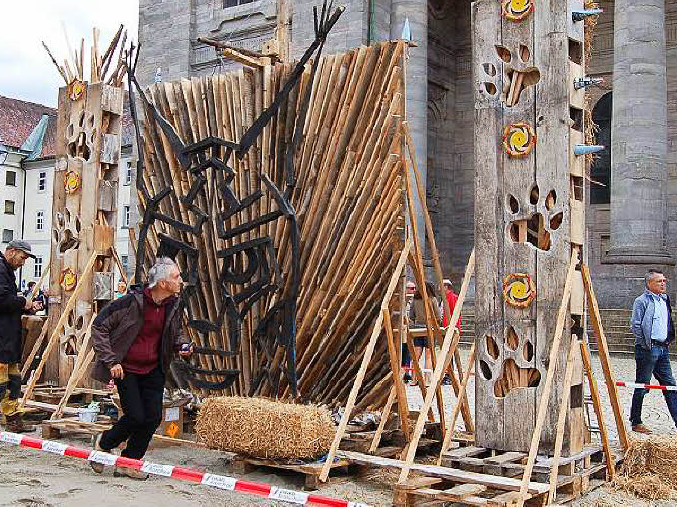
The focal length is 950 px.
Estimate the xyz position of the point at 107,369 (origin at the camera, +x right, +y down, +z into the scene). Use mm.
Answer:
(-1647, 824, 6797)

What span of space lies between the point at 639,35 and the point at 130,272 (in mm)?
17690

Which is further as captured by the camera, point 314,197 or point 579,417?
point 314,197

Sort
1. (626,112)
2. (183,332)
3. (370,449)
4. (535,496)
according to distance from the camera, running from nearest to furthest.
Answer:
(535,496) < (370,449) < (183,332) < (626,112)

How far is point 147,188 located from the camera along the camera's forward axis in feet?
31.1

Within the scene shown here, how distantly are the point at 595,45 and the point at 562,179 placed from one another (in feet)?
59.5

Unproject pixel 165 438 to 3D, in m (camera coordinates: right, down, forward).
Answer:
(-1.50, 1.60, 8.25)

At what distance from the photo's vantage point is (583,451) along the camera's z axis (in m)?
6.77

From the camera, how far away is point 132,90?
10129 mm

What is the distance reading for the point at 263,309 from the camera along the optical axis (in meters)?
8.33

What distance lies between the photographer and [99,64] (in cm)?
1050

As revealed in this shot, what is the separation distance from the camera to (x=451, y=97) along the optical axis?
26.8 m

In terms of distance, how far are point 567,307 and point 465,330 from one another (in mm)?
13009

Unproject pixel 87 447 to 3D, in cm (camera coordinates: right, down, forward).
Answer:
(-221, 170, 840)

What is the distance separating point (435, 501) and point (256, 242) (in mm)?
2978

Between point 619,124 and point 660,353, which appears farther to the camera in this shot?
point 619,124

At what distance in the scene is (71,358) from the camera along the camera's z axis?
10583 millimetres

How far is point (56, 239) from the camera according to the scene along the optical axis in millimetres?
10651

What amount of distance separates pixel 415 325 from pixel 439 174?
17.8 m

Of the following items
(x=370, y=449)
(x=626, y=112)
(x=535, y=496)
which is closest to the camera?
(x=535, y=496)

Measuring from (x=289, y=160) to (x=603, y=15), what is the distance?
17957mm

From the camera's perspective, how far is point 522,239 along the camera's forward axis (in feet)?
22.6

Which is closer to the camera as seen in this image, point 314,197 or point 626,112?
point 314,197
